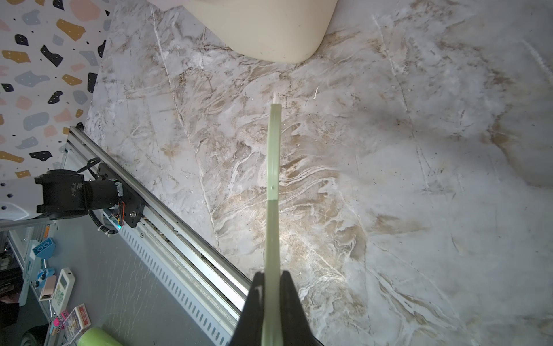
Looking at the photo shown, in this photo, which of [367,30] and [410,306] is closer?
[410,306]

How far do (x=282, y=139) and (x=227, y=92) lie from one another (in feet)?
0.466

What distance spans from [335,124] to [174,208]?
1.164 ft

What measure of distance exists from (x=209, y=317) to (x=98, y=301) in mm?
383

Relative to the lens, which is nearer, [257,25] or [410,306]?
[257,25]

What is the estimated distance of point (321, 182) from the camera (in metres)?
0.290

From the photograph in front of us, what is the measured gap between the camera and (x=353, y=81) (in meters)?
0.275

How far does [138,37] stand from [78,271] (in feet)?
2.077

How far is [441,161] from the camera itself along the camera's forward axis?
23.3 cm

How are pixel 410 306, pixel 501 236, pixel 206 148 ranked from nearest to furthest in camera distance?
pixel 501 236, pixel 410 306, pixel 206 148

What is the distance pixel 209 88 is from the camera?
0.381 meters

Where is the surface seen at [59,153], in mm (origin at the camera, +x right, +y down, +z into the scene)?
(-671, -53, 613)

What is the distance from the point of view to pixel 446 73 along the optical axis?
23.4 cm

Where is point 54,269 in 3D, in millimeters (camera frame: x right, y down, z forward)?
(-702, 295, 624)

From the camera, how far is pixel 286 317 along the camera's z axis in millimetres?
68

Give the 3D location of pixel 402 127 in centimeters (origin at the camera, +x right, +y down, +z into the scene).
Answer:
(16.8, -5.4, 25.0)

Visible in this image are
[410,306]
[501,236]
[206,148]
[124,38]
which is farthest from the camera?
[124,38]

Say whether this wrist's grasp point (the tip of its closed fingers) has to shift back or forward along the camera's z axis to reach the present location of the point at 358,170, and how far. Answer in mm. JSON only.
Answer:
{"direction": "forward", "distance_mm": 176}

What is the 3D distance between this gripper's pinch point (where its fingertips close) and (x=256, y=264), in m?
0.258

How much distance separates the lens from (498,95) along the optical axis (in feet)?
0.704

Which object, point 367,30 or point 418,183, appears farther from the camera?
point 367,30

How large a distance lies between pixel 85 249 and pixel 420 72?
0.849 metres

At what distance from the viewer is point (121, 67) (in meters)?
0.503

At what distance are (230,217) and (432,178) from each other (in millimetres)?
305

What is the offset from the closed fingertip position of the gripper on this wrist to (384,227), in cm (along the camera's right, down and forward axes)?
(15.0, 1.8, 16.1)

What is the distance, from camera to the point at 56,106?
1.847 ft

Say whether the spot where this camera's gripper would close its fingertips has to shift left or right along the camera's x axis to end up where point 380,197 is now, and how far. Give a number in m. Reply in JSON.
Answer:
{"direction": "right", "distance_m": 0.146}
